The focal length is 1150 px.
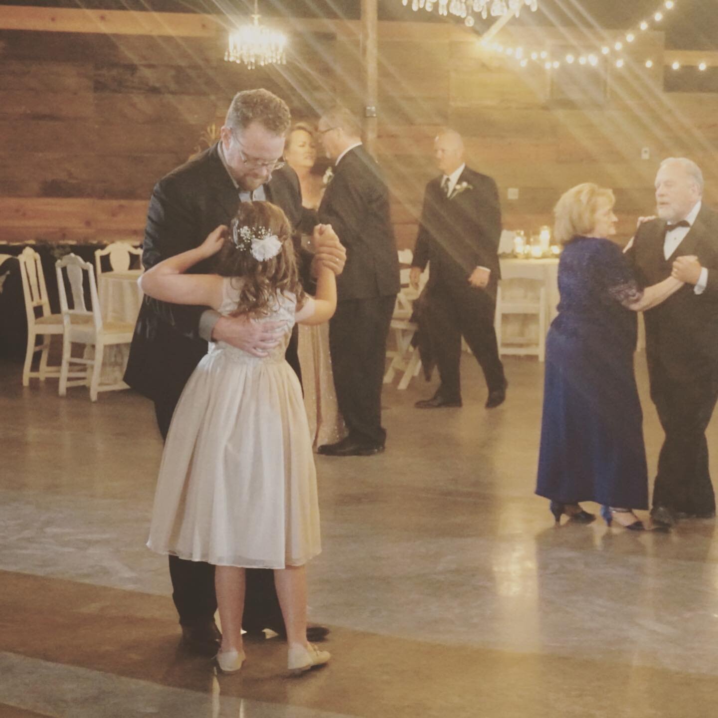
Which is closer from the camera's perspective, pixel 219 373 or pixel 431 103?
pixel 219 373

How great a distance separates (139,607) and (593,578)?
1.48 metres

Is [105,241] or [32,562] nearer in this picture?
[32,562]

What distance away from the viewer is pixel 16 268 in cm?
916

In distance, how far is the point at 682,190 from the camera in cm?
434

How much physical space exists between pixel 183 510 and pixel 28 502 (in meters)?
2.18

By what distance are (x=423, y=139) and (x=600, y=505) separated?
24.5 feet

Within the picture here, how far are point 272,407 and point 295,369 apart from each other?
0.41 metres

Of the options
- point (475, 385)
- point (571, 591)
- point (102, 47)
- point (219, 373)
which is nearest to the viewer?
point (219, 373)

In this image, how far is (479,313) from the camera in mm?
7355

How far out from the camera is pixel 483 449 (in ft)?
19.5

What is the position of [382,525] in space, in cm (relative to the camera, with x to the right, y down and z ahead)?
(9, 65, 450)

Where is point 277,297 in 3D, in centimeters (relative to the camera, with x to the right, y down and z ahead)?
(-20, -15, 288)

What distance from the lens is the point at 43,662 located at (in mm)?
3125

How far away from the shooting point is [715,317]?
4.45 meters

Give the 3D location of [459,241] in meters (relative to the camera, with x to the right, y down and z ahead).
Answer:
(0.63, -0.74, 7.22)

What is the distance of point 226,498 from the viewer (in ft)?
9.27

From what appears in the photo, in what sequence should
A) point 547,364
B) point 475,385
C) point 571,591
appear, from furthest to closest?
1. point 475,385
2. point 547,364
3. point 571,591

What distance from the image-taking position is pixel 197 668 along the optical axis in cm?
307

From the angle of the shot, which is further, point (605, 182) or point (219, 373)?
point (605, 182)

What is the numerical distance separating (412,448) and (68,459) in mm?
1739

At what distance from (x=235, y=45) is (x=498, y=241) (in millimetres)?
3843

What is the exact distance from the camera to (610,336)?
4.38 metres
